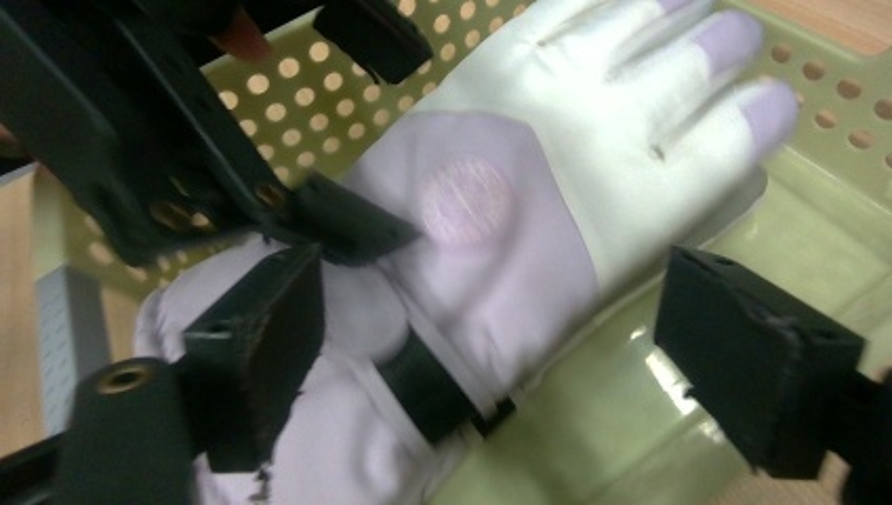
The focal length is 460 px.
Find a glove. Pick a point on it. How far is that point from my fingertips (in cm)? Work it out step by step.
Where the fingertips would meet: at (481, 278), depth: about 11.2 cm
Glove: at (581, 148), depth: about 14.3 cm
Forward = object depth - fingertip depth = 14.3 - 11.2 = 3.1 cm
Right of the fingertips: about 3.4 cm
Down from the fingertips: about -3.9 cm
Distance = sqrt(forward^2 + right^2 + down^2) = sqrt(3.1^2 + 3.4^2 + (-3.9)^2) = 6.0 cm
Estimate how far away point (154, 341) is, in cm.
13.7
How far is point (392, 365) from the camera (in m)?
0.123
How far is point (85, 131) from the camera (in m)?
0.091
